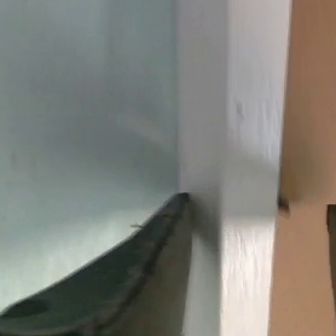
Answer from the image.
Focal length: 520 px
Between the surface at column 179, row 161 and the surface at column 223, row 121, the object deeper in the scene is the surface at column 179, row 161.
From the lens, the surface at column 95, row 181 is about 144 mm away.
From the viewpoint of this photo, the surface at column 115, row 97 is 137 mm away.
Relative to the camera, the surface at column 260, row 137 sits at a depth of 133 mm.
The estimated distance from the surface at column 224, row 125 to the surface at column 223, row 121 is 1 mm.
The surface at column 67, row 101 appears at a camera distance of 133 mm.
